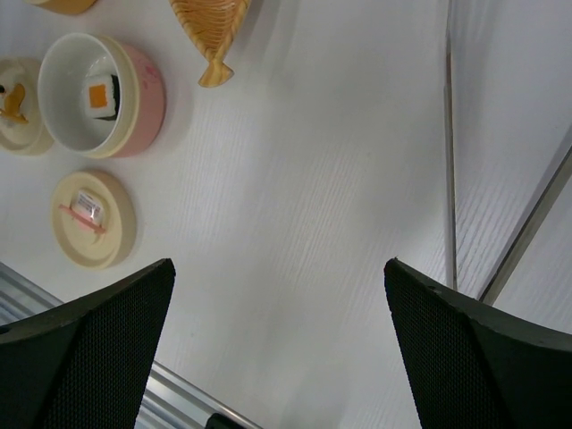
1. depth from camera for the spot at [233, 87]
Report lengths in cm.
It's roughly 32.5 cm from the lens.
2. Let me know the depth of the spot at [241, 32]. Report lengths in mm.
It's about 314 mm away.
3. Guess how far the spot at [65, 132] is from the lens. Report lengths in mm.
That's 349 mm.
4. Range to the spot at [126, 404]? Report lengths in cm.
Roughly 10.4 cm.
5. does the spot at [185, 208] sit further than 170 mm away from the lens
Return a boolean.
True
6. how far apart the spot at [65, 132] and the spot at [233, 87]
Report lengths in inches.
Somewhere around 7.0 in.
